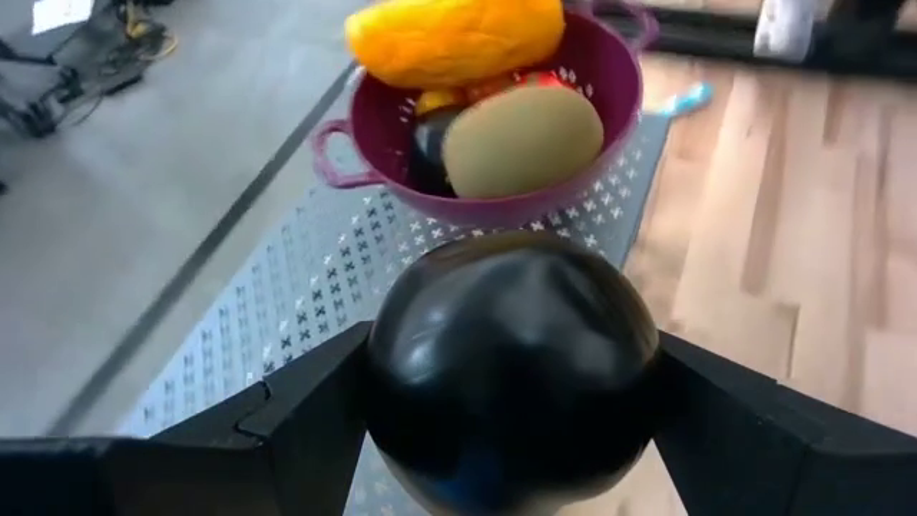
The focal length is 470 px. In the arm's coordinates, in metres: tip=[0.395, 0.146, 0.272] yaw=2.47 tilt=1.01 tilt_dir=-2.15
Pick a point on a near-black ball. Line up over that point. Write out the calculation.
Near-black ball: pixel (509, 366)
Where the gripper would land: (505, 343)
Offset right in the picture ≈ 0.003 m
Offset up in the picture ≈ -0.020 m
Picture right, in the arm's axes = (cos(yaw), sin(yaw)) = (cos(2.47), sin(2.47)) = (-0.783, 0.622)
Picture up, in the arm's axes = (-sin(yaw), cos(yaw)) = (-0.622, -0.783)
Move = offset right × picture right + offset up × picture up = 0.003 × (-0.783, 0.622) + (-0.020) × (-0.622, -0.783) = (0.010, 0.018) m
New position = tip + move = (0.395, 0.146) + (0.010, 0.018) = (0.405, 0.164) m
Length of the move = √(0.010² + 0.018²) = 0.021 m
Already lined up (within 0.02 m)? 0.021 ≥ 0.02, so no
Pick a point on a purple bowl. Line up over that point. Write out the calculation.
Purple bowl: pixel (453, 211)
Where the gripper would land: (505, 343)
Offset right in the picture ≈ -0.021 m
Offset up in the picture ≈ 0.093 m
Picture right, in the arm's axes = (cos(yaw), sin(yaw)) = (cos(2.47), sin(2.47)) = (-0.783, 0.622)
Picture up, in the arm's axes = (-sin(yaw), cos(yaw)) = (-0.622, -0.783)
Move = offset right × picture right + offset up × picture up = -0.021 × (-0.783, 0.622) + 0.093 × (-0.622, -0.783) = (-0.041, -0.086) m
New position = tip + move = (0.395, 0.146) + (-0.041, -0.086) = (0.354, 0.060) m
Length of the move = √((-0.041)² + (-0.086)²) = 0.095 m
Already lined up (within 0.02 m)? 0.095 ≥ 0.02, so no
